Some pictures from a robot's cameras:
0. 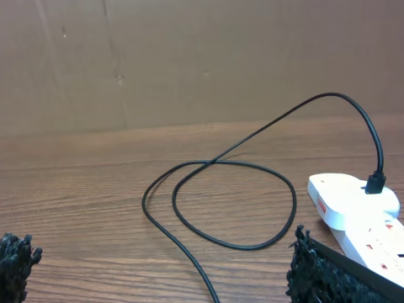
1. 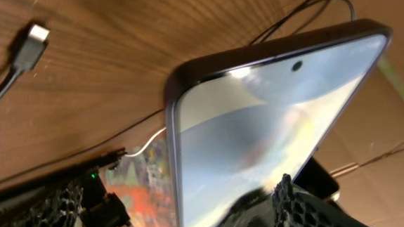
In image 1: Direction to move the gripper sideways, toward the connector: left.
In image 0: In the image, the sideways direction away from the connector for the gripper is left.
